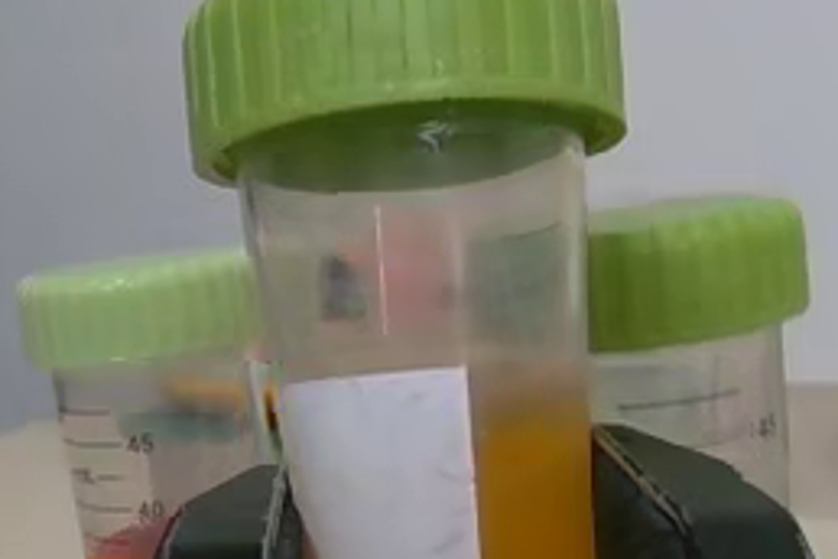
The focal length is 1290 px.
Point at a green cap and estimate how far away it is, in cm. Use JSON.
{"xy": [414, 21], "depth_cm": 8.4}
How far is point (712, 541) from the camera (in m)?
0.074
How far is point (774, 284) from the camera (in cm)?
13.2
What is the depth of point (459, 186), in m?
0.087
